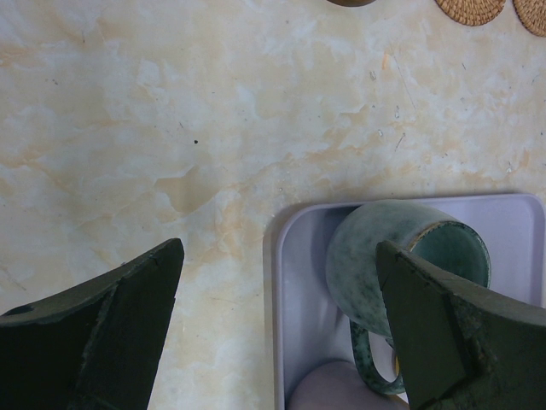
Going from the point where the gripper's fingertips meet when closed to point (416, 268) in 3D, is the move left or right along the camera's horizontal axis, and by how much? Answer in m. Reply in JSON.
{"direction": "right", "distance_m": 0.044}

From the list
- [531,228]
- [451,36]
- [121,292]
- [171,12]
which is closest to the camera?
[121,292]

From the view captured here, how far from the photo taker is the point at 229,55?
0.23 m

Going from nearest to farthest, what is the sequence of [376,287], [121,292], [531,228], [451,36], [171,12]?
[121,292] → [376,287] → [171,12] → [451,36] → [531,228]

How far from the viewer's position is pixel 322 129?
26.2 centimetres

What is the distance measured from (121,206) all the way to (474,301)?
20.1 centimetres

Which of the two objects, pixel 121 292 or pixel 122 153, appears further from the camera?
pixel 122 153

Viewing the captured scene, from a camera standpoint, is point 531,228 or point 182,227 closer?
point 182,227

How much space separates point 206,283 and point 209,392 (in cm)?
8.3

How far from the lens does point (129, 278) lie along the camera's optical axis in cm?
10.0

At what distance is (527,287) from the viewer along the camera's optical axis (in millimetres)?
365

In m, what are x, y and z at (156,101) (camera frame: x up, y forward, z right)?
(0.068, 0.217, -0.079)

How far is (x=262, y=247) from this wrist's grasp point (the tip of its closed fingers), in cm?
10.3

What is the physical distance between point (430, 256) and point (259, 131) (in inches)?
6.24

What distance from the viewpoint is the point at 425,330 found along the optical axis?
0.10 m

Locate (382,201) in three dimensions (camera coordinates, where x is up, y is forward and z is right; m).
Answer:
(0.003, 0.243, 0.077)

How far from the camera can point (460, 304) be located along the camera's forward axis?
0.08 m

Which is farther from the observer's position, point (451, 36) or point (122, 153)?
point (451, 36)

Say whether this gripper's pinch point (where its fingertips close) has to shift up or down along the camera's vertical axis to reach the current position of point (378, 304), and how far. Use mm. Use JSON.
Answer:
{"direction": "down", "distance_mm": 39}

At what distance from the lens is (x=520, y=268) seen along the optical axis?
359mm

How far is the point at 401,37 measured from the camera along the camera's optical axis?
283 millimetres

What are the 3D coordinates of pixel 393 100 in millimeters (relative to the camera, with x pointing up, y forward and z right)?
(90, 284, 100)

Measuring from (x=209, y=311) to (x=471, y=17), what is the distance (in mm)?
345

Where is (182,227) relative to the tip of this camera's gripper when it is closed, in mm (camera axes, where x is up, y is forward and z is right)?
(4, 79, -66)

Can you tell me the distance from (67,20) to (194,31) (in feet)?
0.24

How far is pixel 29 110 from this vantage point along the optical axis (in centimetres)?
19.2

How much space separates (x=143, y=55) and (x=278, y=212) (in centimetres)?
14.0
